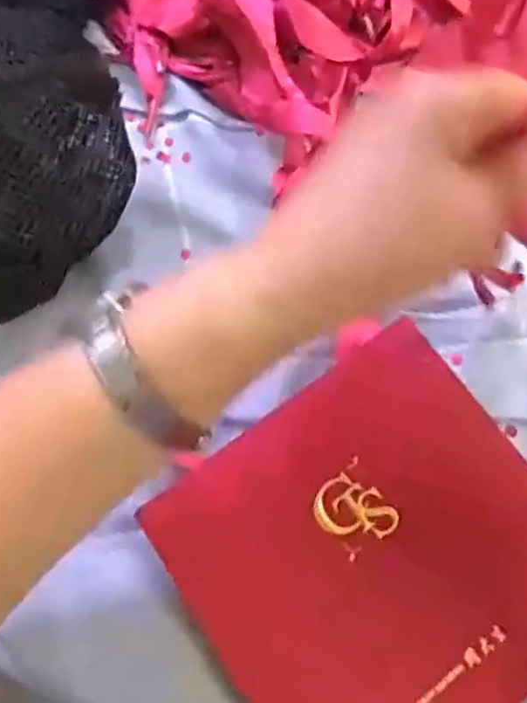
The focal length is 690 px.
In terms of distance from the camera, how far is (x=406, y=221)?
205 millimetres

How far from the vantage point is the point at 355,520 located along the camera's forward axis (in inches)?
11.07

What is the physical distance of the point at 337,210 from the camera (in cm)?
20.0

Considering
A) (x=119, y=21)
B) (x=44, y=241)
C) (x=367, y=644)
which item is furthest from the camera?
(x=119, y=21)

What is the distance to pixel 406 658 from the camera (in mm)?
269

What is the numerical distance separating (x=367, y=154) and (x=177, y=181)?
18.1 centimetres

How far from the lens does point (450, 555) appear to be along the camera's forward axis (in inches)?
10.85

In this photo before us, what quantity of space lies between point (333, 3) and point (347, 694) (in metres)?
0.324

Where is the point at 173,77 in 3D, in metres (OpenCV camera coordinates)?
(-0.051, -0.155, 0.376)

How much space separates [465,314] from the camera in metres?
0.320

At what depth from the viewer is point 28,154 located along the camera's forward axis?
29.8 cm

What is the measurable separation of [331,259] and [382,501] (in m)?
0.121

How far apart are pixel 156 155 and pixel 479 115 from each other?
0.693ft

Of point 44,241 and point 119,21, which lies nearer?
point 44,241

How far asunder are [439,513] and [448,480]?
0.044 feet

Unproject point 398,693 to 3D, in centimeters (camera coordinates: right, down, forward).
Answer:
(5.0, 12.3, 26.6)

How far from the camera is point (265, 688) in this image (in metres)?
0.274

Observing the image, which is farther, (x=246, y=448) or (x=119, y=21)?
(x=119, y=21)

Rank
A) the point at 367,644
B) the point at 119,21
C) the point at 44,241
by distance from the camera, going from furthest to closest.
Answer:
the point at 119,21 → the point at 44,241 → the point at 367,644

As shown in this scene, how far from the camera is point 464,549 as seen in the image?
0.275m

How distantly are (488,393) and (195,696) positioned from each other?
170 mm

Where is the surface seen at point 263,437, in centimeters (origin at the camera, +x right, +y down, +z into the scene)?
(0.0, 3.4, 28.9)

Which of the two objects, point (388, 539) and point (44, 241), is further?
point (44, 241)
